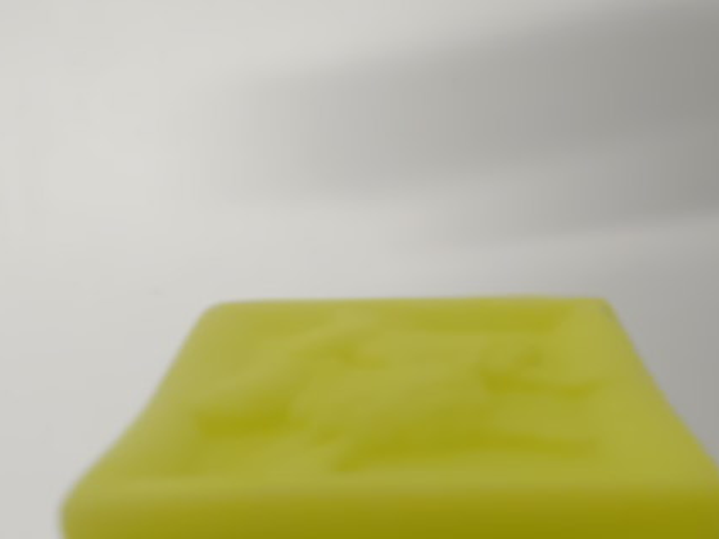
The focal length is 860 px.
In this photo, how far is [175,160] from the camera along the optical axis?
31.7cm

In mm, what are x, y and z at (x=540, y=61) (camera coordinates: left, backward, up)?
(-63, -298, 72)

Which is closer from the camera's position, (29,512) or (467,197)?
(467,197)

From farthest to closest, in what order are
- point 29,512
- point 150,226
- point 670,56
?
point 29,512, point 150,226, point 670,56

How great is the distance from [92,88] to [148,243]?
5.7 cm

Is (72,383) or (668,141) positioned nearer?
(668,141)

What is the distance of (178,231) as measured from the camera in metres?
0.324

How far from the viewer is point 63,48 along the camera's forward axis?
0.311 m

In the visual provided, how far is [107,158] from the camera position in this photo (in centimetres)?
31.9

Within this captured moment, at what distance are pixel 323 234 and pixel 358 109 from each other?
4.7cm

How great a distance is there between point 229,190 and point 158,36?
0.058 metres

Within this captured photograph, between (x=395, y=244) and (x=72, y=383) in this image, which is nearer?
(x=395, y=244)

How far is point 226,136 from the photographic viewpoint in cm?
31.3

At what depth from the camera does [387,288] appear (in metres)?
0.322

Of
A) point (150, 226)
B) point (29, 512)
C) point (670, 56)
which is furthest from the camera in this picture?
point (29, 512)

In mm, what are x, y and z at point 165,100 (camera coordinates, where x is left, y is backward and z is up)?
(68, -312, 60)

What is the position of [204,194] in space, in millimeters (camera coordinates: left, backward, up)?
(56, -319, 27)

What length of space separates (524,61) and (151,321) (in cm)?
16.8

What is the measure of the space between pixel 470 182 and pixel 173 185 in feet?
0.355

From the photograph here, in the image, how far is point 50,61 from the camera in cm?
31.2

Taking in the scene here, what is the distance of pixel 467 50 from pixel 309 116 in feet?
0.197

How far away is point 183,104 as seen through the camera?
1.023 ft

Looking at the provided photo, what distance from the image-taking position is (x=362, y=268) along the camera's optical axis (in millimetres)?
321
